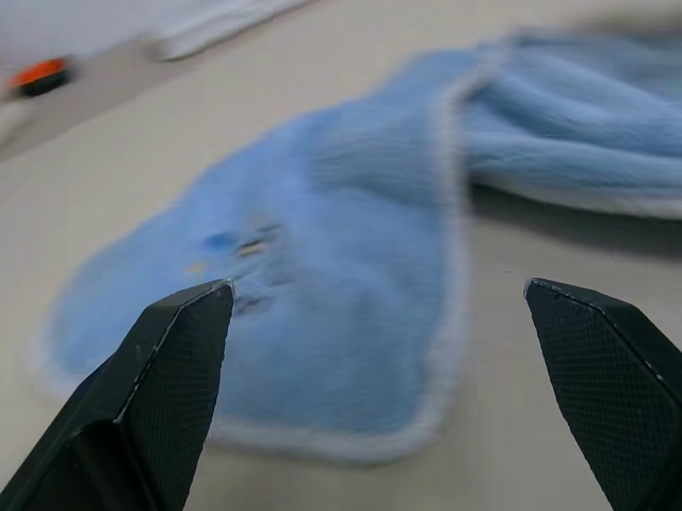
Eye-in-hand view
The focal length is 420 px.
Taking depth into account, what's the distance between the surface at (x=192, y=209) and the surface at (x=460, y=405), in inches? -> 7.0 inches
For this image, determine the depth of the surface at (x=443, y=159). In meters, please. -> 0.182 meters
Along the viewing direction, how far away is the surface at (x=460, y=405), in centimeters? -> 13.2 centimeters
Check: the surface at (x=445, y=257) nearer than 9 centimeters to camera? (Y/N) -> N
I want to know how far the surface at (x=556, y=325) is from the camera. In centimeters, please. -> 8.9 centimeters
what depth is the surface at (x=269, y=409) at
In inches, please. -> 5.5 inches
